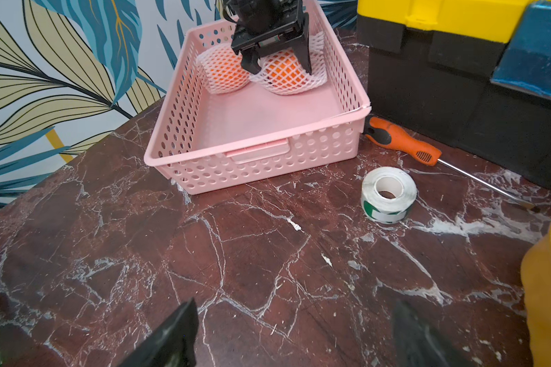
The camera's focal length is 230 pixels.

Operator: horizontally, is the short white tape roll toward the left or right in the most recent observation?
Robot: right
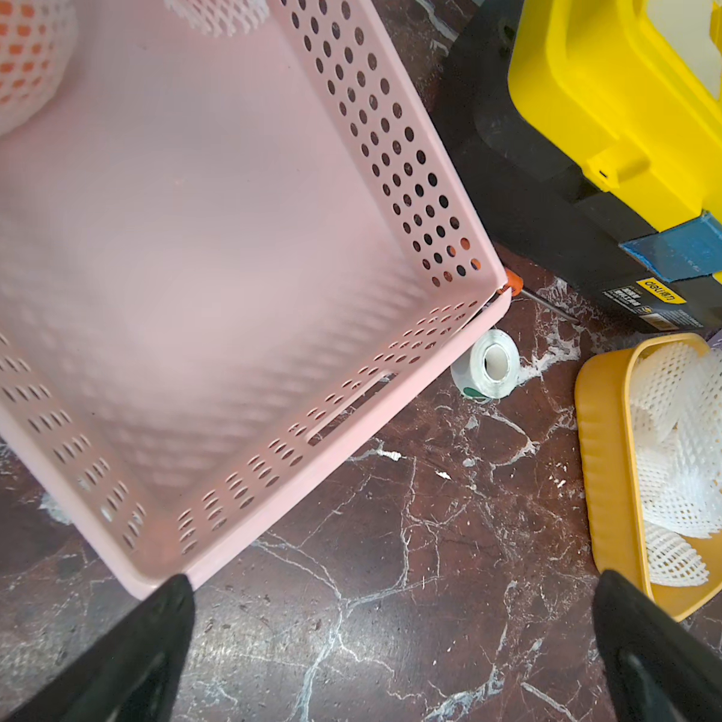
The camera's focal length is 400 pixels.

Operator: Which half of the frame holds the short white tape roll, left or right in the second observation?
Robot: right
